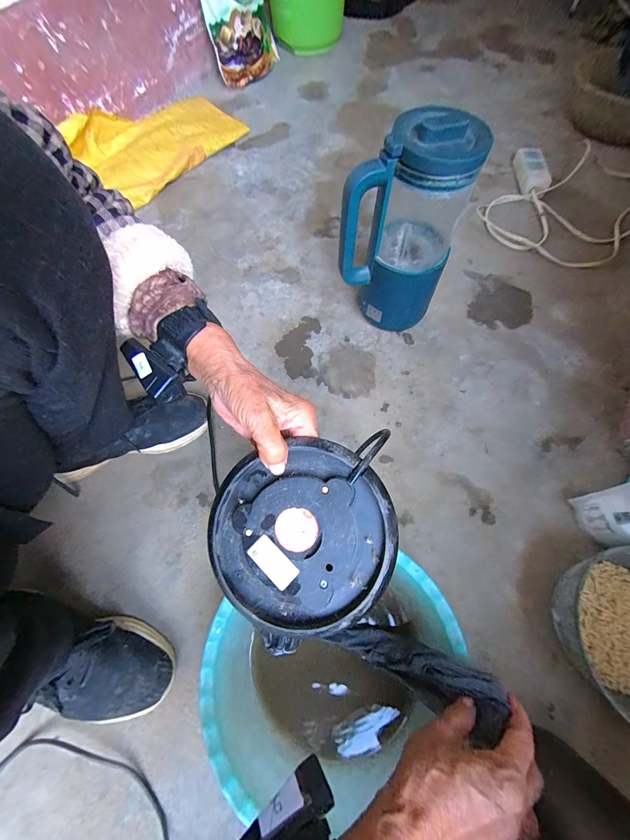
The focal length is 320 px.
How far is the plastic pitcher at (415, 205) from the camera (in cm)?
48.5
